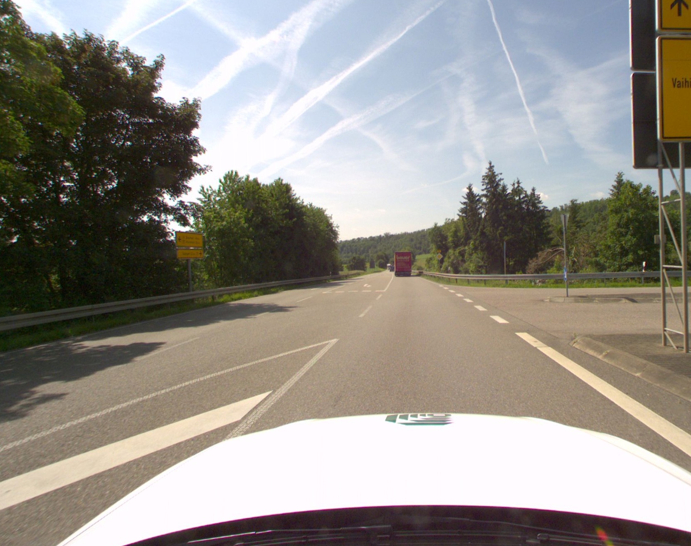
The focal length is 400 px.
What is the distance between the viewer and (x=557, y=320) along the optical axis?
9654 millimetres

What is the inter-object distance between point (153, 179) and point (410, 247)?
4761cm

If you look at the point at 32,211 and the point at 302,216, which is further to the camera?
the point at 302,216

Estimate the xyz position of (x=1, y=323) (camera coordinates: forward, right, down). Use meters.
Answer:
(11.06, -7.91, 1.15)

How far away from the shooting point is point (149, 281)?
64.2 feet

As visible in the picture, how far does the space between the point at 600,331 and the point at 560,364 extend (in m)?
3.16

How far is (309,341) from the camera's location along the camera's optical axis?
8253 millimetres

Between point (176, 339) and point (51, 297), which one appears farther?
point (51, 297)

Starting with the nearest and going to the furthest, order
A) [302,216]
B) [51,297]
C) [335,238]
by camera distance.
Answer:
1. [51,297]
2. [302,216]
3. [335,238]

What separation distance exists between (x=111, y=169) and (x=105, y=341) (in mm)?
9997

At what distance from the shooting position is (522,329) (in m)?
8.56

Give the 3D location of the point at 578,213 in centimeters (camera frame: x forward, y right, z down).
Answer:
(5013, 3169, -796)

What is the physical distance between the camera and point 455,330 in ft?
29.1

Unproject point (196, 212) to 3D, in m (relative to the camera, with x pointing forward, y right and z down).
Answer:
(22.37, -7.47, -3.09)

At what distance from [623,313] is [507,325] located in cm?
422

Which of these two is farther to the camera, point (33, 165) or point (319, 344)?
point (33, 165)

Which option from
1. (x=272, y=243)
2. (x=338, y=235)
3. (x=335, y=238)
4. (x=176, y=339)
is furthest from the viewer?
(x=338, y=235)

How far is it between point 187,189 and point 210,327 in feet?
37.4

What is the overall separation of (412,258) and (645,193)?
126ft

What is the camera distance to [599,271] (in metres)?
25.3

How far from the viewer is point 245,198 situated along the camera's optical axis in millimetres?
36678

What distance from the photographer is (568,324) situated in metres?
8.92

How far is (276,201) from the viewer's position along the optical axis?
121 feet
